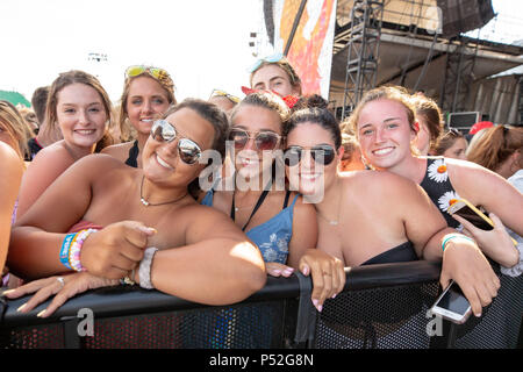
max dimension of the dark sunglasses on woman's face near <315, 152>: 136 millimetres
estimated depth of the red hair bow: 1315 millimetres
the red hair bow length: 187 millimetres
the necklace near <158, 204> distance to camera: 983 millimetres
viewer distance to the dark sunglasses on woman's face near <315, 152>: 1041 millimetres
